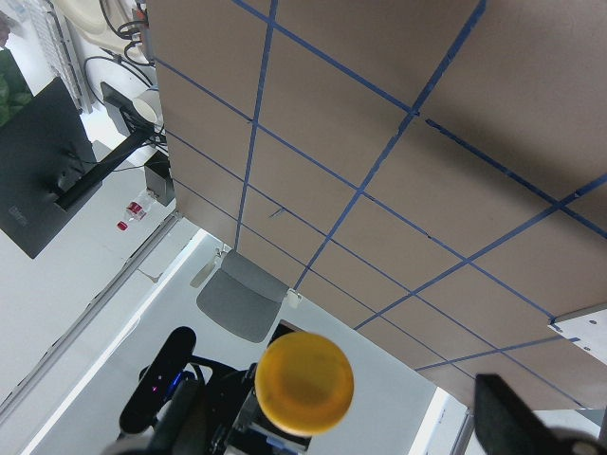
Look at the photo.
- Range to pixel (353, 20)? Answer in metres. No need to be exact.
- 0.56 metres
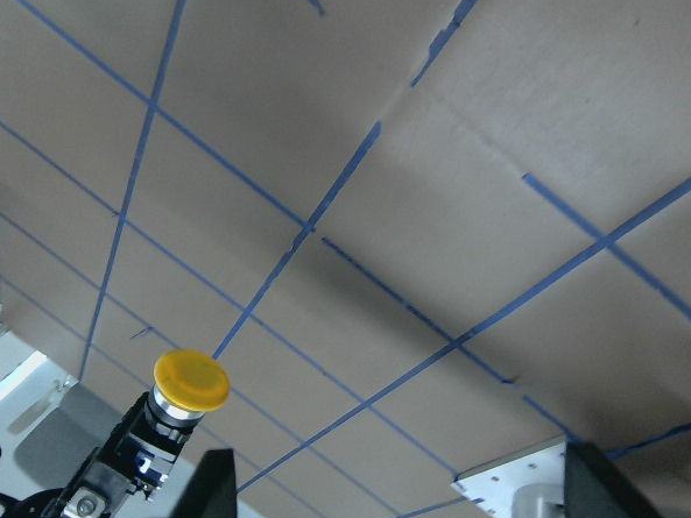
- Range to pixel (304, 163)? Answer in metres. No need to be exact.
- 0.62 metres
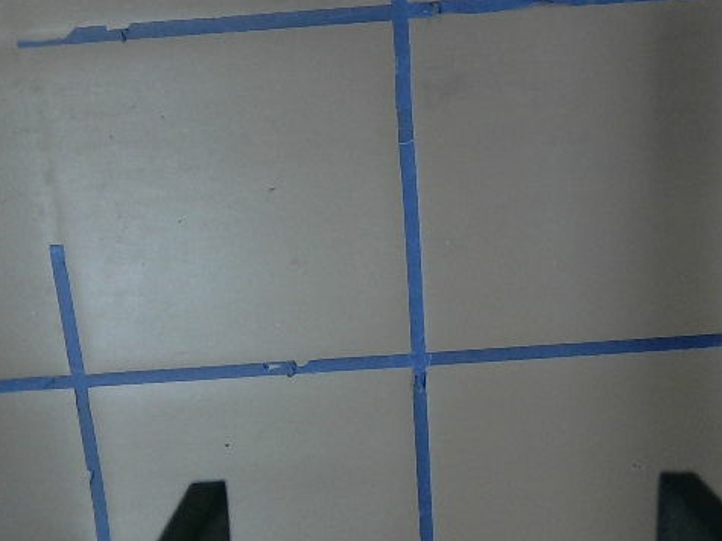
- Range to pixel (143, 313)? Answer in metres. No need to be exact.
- 0.51 metres
